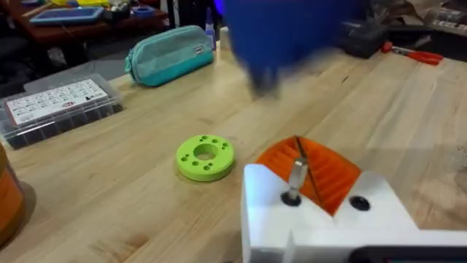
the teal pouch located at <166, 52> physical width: 4 inches.
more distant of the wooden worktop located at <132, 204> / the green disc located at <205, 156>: The green disc.
